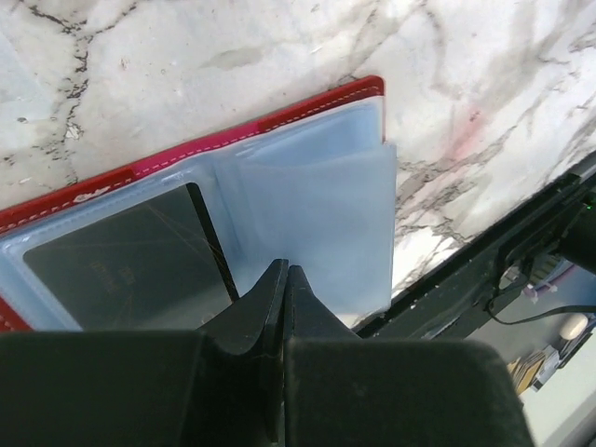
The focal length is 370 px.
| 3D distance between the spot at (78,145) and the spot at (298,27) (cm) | 7.8 |
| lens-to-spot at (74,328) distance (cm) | 12.3 |
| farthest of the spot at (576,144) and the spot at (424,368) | spot at (576,144) |
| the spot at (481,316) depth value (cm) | 36.2 |
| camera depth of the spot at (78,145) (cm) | 10.4 |
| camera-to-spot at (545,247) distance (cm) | 34.0 |
